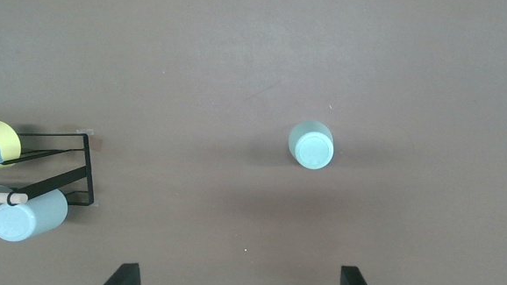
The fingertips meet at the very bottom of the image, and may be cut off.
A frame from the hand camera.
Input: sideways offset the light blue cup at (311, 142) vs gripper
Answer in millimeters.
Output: Probably 80 mm to the right.
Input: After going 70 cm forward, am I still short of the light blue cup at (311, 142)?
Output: no
